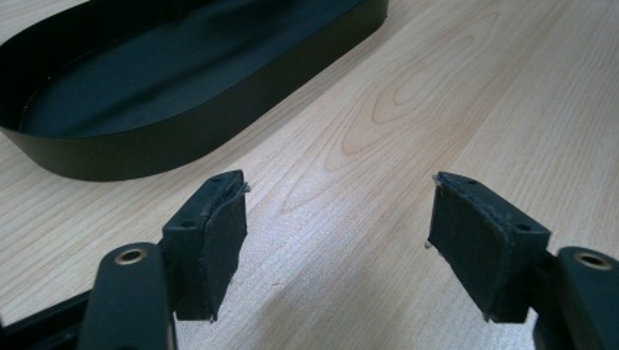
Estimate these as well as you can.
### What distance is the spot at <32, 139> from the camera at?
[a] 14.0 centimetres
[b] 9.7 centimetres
[a] 14.0 centimetres

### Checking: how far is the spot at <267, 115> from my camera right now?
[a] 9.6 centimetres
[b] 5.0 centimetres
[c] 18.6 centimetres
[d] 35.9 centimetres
[c] 18.6 centimetres

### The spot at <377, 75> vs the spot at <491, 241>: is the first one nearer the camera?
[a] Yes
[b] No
[b] No

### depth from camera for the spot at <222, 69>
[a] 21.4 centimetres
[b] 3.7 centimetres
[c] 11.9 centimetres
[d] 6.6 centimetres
[a] 21.4 centimetres

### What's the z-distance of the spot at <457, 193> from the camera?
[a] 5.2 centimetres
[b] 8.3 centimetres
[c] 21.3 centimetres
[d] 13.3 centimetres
[b] 8.3 centimetres

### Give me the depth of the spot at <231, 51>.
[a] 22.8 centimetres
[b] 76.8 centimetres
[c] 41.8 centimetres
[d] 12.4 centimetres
[a] 22.8 centimetres

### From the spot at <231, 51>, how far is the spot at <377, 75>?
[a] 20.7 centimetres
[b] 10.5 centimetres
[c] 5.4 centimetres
[b] 10.5 centimetres

